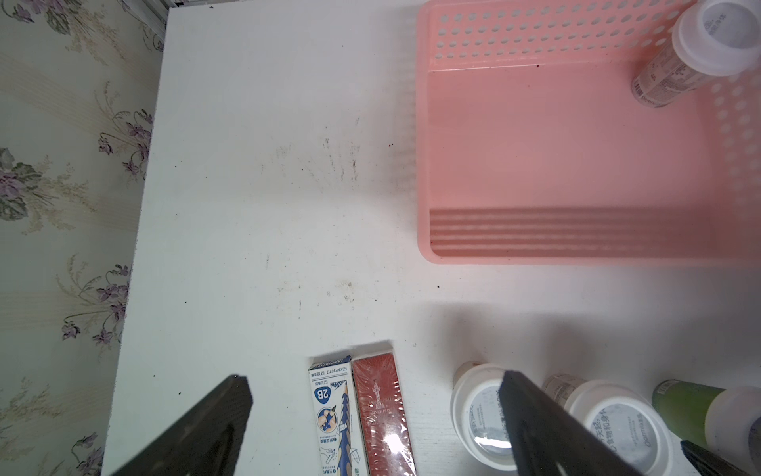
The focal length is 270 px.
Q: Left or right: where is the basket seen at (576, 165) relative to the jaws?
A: right
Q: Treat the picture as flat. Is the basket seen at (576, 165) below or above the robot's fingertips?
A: above
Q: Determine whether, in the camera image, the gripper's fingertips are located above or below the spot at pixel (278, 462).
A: above
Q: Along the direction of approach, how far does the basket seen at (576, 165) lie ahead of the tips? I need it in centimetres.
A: 24.9
